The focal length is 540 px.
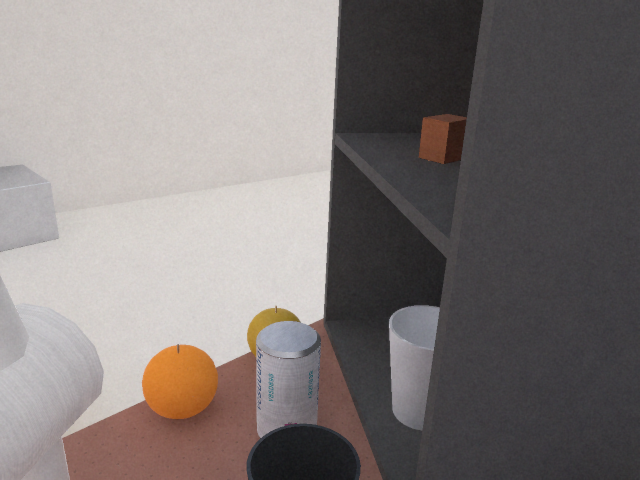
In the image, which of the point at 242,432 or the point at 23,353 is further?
the point at 242,432

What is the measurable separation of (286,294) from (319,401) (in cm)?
203.4

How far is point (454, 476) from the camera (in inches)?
17.11

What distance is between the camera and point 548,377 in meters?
0.413

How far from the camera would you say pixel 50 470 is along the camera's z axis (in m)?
0.348

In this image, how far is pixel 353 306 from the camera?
0.789 meters

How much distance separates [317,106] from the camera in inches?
178.83

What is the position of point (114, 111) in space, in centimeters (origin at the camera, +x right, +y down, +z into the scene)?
(-136.3, -85.2, 358.8)

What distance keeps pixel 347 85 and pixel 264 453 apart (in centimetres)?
43.4

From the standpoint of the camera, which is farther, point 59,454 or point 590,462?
point 590,462

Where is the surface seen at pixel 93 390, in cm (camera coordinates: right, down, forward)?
(-15.4, 10.3, 36.9)

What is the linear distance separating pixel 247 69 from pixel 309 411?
3821 mm

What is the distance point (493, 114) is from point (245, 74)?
13.023 ft

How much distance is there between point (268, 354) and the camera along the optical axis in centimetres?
52.8

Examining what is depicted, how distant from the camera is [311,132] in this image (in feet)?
15.074

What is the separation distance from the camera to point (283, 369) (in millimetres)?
528

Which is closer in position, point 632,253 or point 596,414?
point 632,253

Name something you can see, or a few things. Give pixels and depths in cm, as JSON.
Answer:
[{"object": "can", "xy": [287, 375], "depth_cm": 53.1}]
